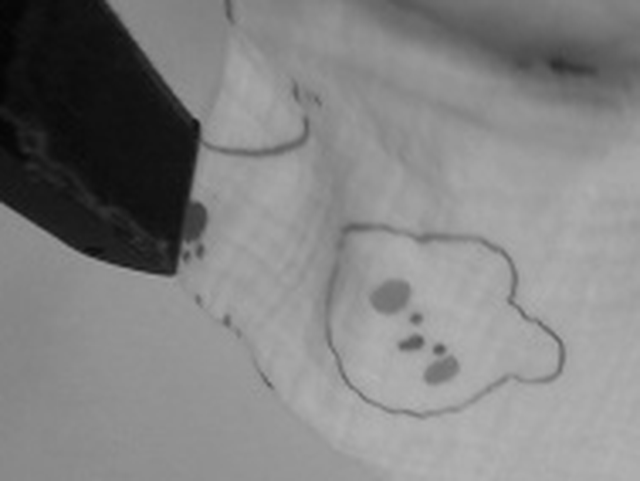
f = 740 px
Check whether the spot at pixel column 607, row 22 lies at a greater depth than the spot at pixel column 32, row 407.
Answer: no
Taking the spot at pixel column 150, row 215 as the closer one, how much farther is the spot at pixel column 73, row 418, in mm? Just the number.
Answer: 156
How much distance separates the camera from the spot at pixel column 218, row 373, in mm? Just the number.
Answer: 234
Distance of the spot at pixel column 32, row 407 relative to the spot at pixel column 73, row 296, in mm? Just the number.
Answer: 49
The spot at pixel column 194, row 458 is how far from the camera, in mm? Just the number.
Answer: 254
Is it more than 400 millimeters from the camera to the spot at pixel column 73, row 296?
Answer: no
